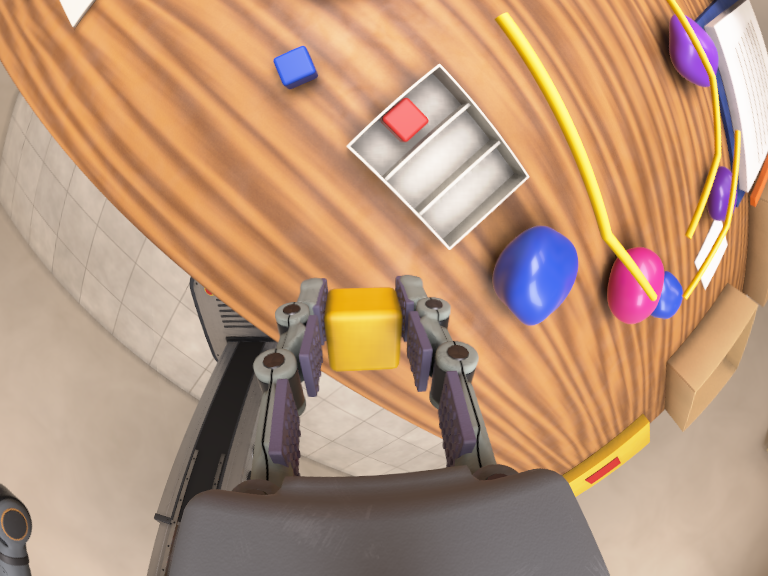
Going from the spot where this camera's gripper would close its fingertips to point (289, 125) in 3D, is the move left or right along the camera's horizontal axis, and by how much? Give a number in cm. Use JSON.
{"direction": "left", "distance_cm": 9.2}

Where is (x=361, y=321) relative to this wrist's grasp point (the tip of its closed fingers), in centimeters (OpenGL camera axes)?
(0.0, -0.2, 0.9)

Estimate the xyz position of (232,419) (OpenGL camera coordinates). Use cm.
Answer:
(-40.2, -34.9, -66.0)

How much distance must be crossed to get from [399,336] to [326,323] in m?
0.03

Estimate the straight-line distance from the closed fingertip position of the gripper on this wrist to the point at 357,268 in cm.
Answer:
22.8

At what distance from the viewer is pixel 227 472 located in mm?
519

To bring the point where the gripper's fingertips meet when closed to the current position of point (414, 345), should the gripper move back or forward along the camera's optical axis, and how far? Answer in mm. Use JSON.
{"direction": "back", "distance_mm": 28}

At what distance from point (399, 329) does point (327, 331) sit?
0.108 ft

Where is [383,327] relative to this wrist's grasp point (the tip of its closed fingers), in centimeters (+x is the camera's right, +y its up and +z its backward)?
(1.0, -0.5, 0.7)

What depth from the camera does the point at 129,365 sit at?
3.906 ft

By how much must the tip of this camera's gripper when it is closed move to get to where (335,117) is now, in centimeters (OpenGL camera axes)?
(-4.2, 19.5, -13.9)

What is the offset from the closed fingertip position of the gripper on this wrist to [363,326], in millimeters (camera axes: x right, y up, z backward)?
(1, -5, 8)

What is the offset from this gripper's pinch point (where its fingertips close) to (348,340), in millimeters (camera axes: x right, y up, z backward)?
(-6, -12, 5)

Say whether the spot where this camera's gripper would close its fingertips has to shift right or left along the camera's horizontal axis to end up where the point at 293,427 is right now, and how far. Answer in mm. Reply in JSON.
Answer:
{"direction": "left", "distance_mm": 17}

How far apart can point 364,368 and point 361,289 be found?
1.56 inches

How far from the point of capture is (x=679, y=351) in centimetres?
56.3

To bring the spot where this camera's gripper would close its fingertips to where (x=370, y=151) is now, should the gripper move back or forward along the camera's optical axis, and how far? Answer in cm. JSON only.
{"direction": "forward", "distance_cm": 15.7}

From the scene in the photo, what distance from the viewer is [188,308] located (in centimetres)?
117.0

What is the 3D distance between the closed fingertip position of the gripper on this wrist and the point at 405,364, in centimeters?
32.6

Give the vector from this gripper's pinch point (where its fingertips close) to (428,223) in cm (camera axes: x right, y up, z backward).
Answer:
(6.3, 8.9, -20.2)
